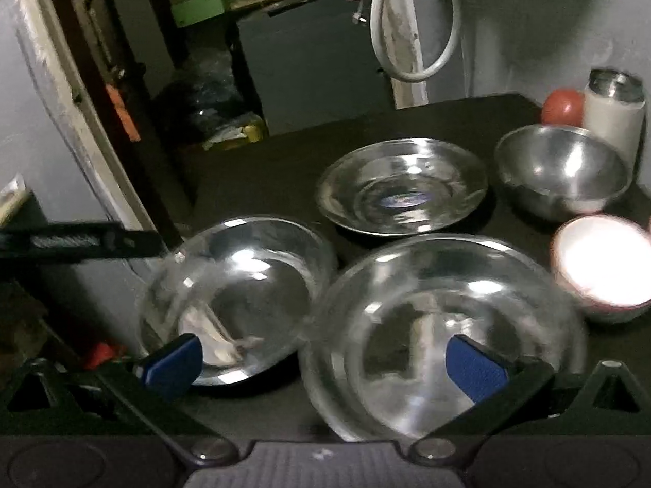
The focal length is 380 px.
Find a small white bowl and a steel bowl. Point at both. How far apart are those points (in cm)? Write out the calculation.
Small white bowl: pixel (606, 262), depth ≈ 20.9 cm
Steel bowl: pixel (403, 186), depth ≈ 37.8 cm
Offset in the image plane ≈ 13.4 cm
Depth offset = 37.8 − 20.9 = 16.9 cm
Total distance = √(offset in the image plane² + depth offset²) = √(13.4² + 16.9²) = 21.6 cm
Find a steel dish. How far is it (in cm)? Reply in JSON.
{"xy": [372, 358], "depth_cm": 23.0}
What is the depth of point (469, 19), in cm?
61.1
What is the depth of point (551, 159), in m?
0.313
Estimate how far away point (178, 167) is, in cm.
154.0
